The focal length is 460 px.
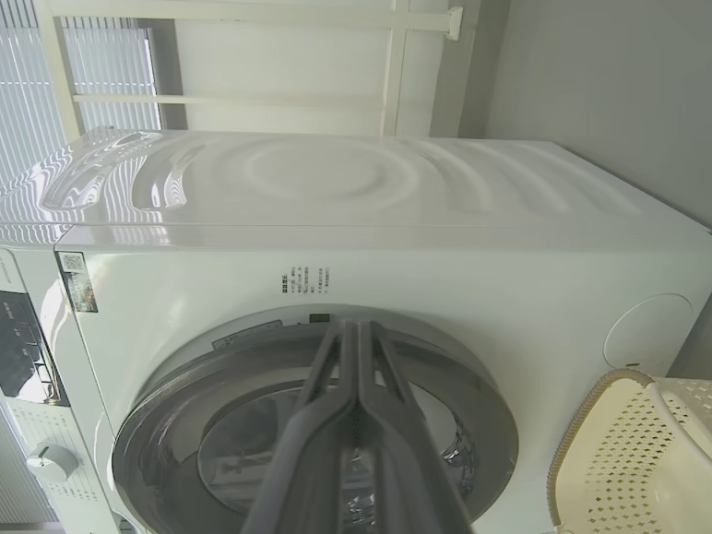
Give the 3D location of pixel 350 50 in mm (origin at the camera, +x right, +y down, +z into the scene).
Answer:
(-21, -589, 1265)

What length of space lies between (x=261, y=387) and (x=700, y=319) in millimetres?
532

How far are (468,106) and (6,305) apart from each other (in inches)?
42.30

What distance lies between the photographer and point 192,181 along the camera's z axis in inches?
22.25

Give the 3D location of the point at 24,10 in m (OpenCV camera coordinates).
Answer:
(-0.917, -0.709, 1.224)

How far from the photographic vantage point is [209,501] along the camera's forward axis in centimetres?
57.6

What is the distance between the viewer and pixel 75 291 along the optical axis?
1.382 ft

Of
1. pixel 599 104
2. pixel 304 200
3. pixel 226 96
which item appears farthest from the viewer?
pixel 226 96

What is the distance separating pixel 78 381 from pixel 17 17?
4.228 feet

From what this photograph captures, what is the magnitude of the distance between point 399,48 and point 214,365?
107.8 cm

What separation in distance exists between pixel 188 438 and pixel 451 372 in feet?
1.013

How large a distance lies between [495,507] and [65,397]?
61.3 centimetres

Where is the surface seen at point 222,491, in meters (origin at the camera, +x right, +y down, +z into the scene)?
(-0.181, 0.300, 0.578)

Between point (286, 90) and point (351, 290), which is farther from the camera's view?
point (286, 90)

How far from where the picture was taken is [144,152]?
2.156 feet

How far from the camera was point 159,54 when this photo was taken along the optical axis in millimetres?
1255

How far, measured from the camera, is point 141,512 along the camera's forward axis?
509mm

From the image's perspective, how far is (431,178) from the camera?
637 millimetres

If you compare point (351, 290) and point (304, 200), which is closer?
point (351, 290)

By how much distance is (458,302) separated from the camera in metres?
0.479

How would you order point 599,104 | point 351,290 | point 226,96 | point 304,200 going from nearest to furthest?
point 351,290 → point 304,200 → point 599,104 → point 226,96

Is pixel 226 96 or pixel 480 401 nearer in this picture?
pixel 480 401

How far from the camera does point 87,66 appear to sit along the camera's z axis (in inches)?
49.17
